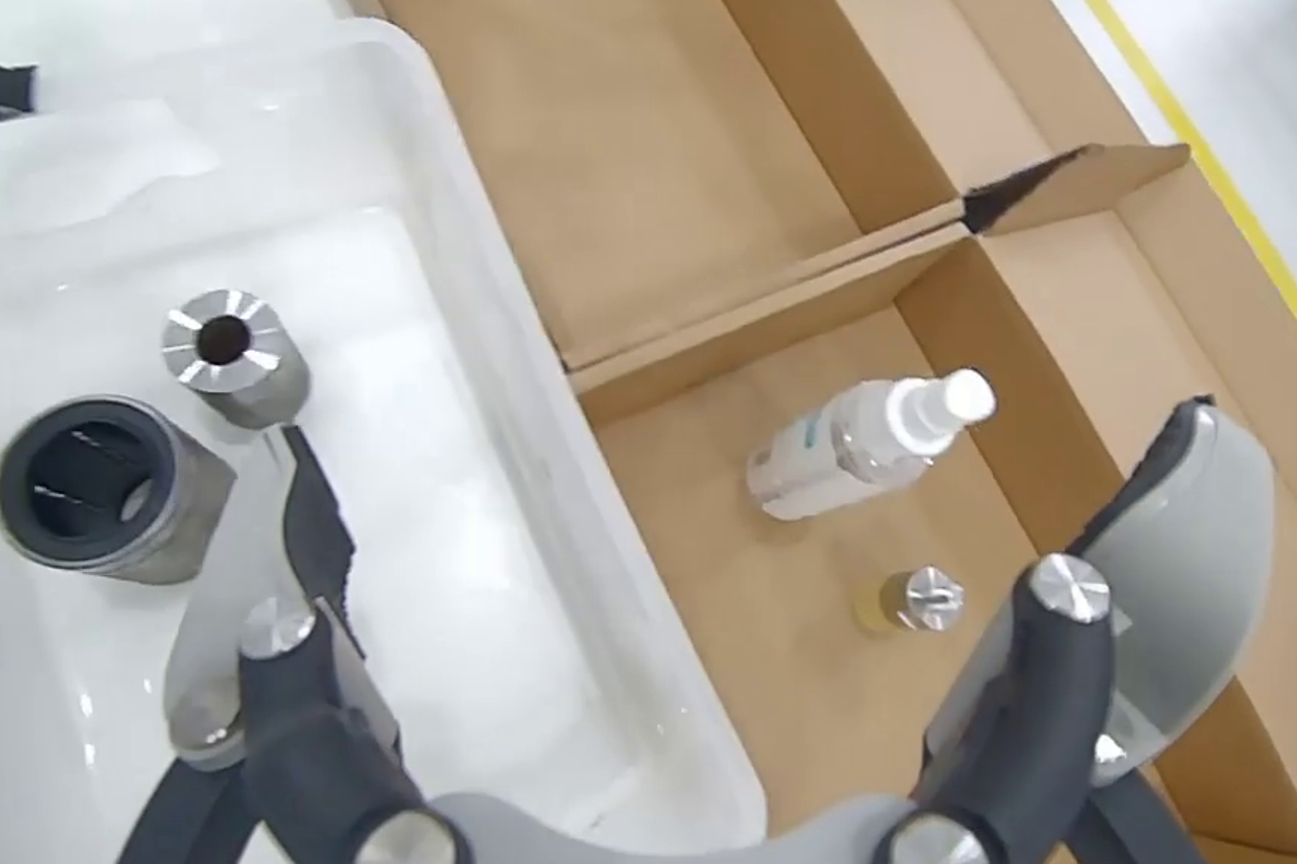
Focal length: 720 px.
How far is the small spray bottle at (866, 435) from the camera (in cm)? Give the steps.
True size: about 3.9 cm
Edge pixels: (844, 391), (894, 490)
Size in the image = sqrt((894 - 844)^2 + (490 - 391)^2) = 111 px
Depth = focal length * true size / size in the image = 720 * 3.9 / 111 = 25.3 cm
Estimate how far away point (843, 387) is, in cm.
36.2
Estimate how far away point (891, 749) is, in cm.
31.1
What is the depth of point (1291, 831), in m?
0.292
